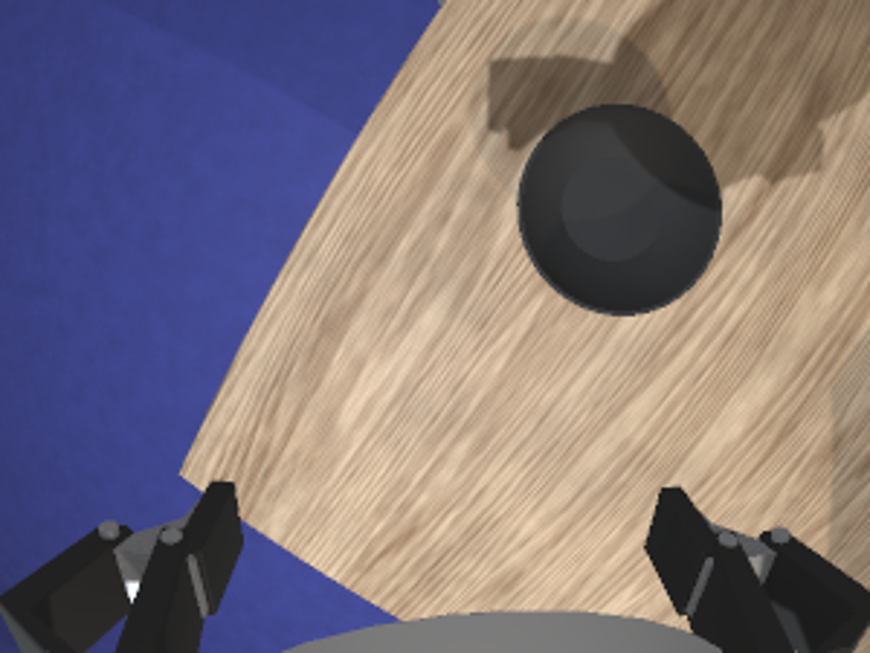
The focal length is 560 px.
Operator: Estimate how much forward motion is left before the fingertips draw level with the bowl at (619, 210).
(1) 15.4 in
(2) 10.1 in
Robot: (2)
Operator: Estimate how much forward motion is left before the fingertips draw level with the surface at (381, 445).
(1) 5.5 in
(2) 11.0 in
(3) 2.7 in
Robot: (2)
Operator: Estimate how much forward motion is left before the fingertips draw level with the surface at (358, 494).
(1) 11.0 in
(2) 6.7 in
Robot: (1)
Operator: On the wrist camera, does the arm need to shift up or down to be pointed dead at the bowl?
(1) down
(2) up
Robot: (2)
